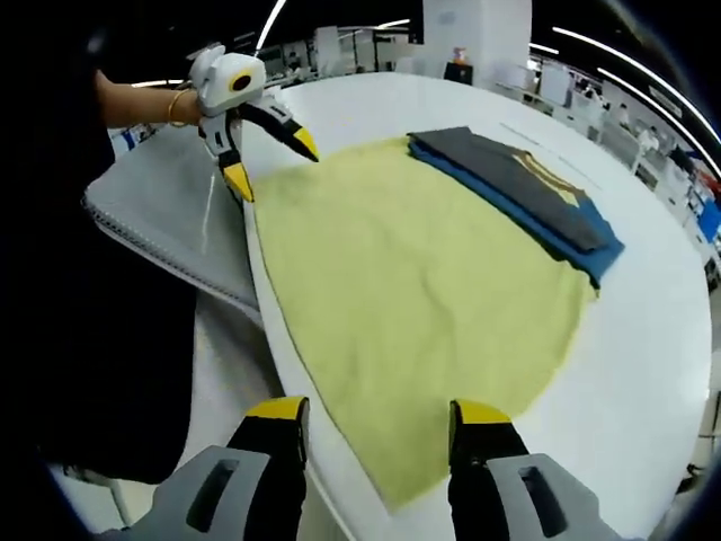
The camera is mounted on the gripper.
Is the point at 337,245 more distant from the camera than 10 cm? Answer yes or no.
Answer:
yes
Which has the larger distance to the camera, the point at 496,345 or the point at 465,214?
Answer:
point at 465,214
What is the distance between the camera and the point at 515,157, in cm? Just the number.
Answer:
29.0
Can you tell me whether the point at 376,489 or the point at 219,390 is closer to the camera?
Answer:
point at 376,489
What is the depth value of the point at 562,389, in cm? Just the number.
Answer:
11.8
